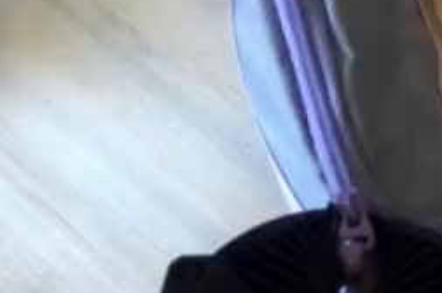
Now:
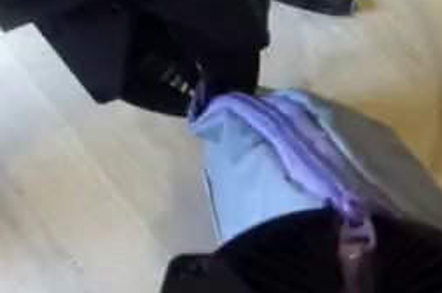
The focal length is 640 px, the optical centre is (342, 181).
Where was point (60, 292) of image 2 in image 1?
[122, 57]
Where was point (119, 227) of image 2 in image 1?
out of view
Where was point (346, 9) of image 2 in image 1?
out of view
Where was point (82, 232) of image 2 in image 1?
out of view
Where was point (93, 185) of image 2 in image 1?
out of view
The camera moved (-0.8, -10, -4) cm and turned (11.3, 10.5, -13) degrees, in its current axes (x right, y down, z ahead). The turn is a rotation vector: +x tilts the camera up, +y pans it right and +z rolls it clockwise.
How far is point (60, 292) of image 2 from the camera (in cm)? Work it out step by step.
Same point in image 1: (122, 57)
Lens distortion: small
With the camera's turn undone = (122, 57) rotated by (-11.3, -10.5, 13) degrees = (12, 117)
Shift in y = 117 − 292 = -175 px
Pixels from centre = 117 − 181 = -64 px
Depth = (focal length × move down − pixels from centre × move ahead) ÷ shift = (640 × (-10) − (-64) × (-4)) ÷ (-175) = (-6400 − 256) ÷ (-175) = -6656 ÷ (-175) = 38.0 cm
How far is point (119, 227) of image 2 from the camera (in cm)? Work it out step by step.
Same point in image 1: out of view, so can't triangulate
Depth by eye ≈ 38.7 cm
